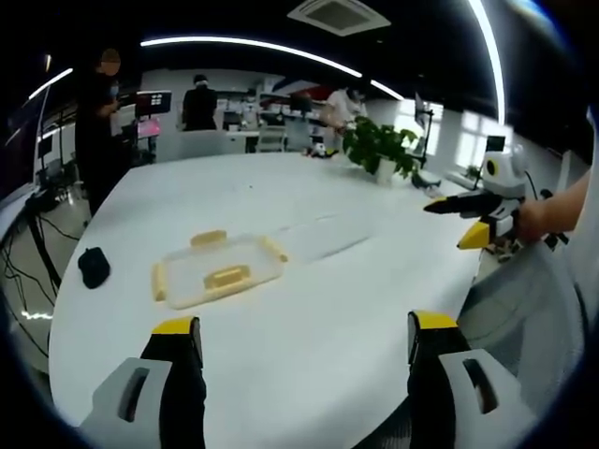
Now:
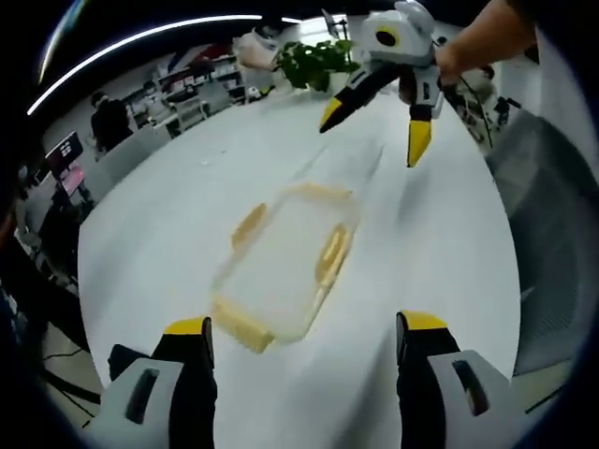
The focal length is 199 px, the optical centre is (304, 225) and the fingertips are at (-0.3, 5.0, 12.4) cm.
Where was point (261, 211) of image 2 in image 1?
[220, 236]
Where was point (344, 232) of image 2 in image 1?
[248, 274]
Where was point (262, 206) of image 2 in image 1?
[222, 232]
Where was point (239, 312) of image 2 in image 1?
[163, 277]
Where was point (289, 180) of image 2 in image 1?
[268, 231]
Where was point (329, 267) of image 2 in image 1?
[218, 285]
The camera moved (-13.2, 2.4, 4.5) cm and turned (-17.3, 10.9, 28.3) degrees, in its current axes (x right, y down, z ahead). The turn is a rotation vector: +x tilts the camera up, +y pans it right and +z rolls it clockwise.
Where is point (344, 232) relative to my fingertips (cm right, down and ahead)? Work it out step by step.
Match in image 1: (248, 274)
Lens distortion: small
With the camera's turn undone = (248, 274) rotated by (17.3, -10.9, -28.3) degrees = (226, 246)
Disparity in x = 226 - 344 = -118 px
Pixels from centre = 226 - 304 = -78 px
Depth = (focal length · move right - pixels from centre · move ahead) / disparity = (199 · (-13.2) - (-78) · 4.5) / (-118) = (-2626.8 - (-351)) / (-118) = -2275.8 / (-118) = 19.3 cm
Right of the camera = (x - centre x) · depth / focal length = (344 - 304) · 19.3 / 199 = 3.9 cm
Down from the camera = (y - centre y) · depth / focal length = (232 - 225) · 19.3 / 199 = 0.7 cm
From the fingertips = (right, down, depth) - fingertips = (3.9, 0.7, 19.3) - (-0.3, 5.0, 12.4) = (4.2, -4.3, 6.9) cm
Would the fingertips close on that exact spot? no
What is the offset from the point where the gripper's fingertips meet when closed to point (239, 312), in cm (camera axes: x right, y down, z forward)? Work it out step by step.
Match in image 1: (163, 277)
Lens distortion: too large to triangulate
Depth ≈ 16.7 cm
Right of the camera ≈ -6.0 cm
Down from the camera ≈ 8.1 cm
From the fingertips = (right, down, depth) - fingertips = (-6.0, 8.1, 16.7) - (-0.3, 5.0, 12.4) = (-5.7, 3.1, 4.3) cm
Would the fingertips close on that exact spot? no
